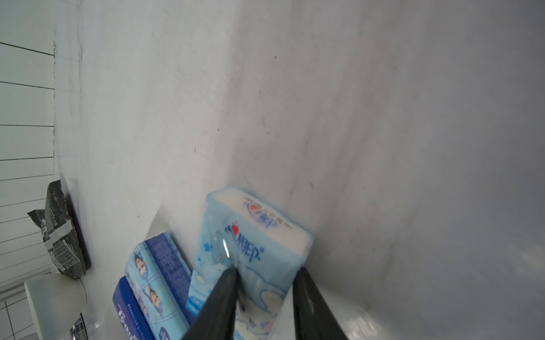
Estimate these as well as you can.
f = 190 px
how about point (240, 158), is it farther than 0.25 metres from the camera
no
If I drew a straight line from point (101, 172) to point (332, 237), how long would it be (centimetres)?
about 27.4 centimetres
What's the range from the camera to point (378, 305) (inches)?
about 3.2 inches
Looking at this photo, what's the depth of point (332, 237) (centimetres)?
about 8.7 centimetres
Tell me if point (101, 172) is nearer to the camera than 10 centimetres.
no
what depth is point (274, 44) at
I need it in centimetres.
about 8.9 centimetres
